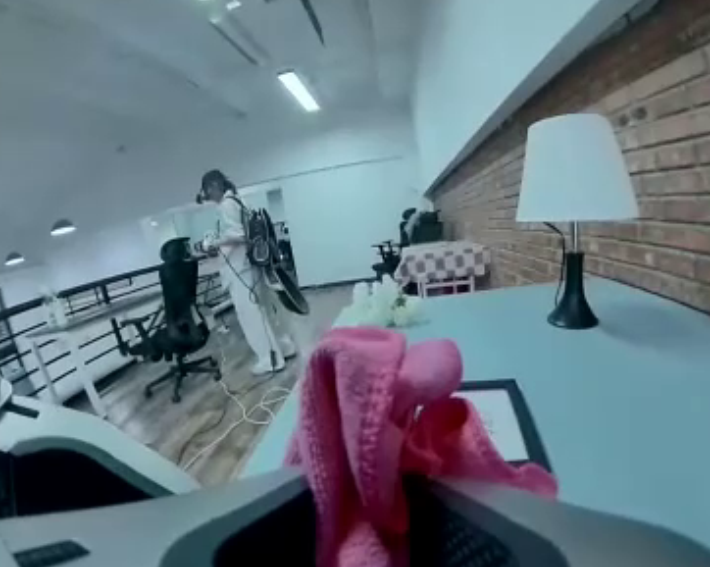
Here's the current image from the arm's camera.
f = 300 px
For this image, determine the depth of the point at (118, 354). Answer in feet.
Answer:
Roughly 9.0 feet
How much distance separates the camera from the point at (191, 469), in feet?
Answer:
Roughly 3.9 feet
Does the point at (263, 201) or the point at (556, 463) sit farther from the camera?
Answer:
The point at (263, 201)
